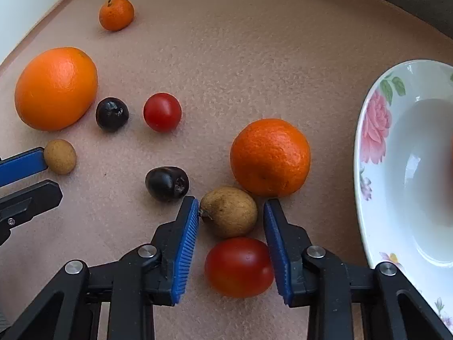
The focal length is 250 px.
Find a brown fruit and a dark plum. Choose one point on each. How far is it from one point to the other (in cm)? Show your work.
Brown fruit: at (229, 211), depth ≈ 11.2 cm
Dark plum: at (167, 184), depth ≈ 12.4 cm
Gap across the image ≈ 3.4 cm
Depth gap = 12.4 − 11.2 = 1.2 cm
Total distance = √(gap across the image² + depth gap²) = √(3.4² + 1.2²) = 3.6 cm
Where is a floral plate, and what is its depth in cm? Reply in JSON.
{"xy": [422, 250], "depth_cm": 9.9}
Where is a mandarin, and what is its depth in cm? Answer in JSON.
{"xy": [269, 157], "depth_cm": 10.9}
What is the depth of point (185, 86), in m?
0.17
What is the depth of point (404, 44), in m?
0.16
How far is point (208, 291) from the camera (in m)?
0.11
